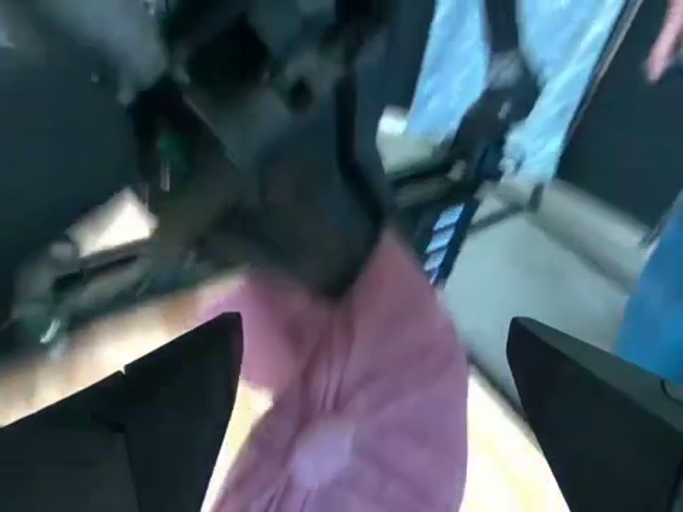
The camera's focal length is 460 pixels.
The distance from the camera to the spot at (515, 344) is 0.104 meters.
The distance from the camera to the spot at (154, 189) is 0.106 meters.
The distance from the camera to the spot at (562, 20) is 1.796 meters.
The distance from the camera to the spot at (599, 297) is 1.807 meters.
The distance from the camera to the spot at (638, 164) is 2.040 meters.
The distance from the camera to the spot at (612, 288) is 1.862 meters.
